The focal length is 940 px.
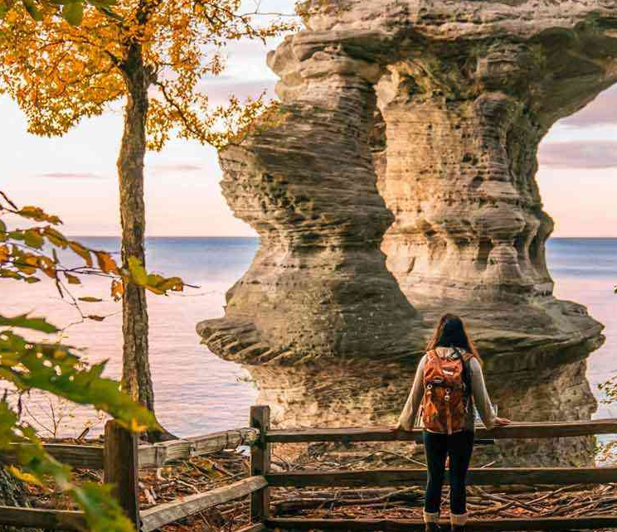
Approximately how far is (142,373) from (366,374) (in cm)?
797

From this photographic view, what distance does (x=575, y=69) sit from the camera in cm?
2330

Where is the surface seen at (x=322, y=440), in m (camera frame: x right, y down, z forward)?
(0.13, 1.55, 8.57)

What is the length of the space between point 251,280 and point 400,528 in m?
12.8

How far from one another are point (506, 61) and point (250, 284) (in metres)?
7.94

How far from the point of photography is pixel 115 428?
5.98m

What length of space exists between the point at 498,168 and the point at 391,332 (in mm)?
5614

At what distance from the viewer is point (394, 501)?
1013cm

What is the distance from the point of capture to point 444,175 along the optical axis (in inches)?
919

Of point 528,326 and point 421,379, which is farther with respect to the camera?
point 528,326

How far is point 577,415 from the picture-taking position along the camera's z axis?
23.3 m

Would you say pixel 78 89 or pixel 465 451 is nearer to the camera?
pixel 465 451

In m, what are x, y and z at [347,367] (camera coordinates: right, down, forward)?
(0.87, 2.18, 20.63)

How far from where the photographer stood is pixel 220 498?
7780 millimetres

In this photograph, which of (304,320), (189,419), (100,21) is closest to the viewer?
(100,21)

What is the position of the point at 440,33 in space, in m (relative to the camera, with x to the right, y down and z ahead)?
(3.12, -5.47, 21.56)

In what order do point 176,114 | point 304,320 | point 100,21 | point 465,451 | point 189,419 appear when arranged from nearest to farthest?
point 465,451, point 100,21, point 176,114, point 304,320, point 189,419

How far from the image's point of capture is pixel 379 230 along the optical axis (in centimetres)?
2062

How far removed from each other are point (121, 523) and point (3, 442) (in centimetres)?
31

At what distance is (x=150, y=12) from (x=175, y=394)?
3259cm

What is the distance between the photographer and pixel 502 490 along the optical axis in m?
10.9

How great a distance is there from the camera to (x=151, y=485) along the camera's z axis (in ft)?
31.1

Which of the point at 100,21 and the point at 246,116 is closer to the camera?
the point at 100,21
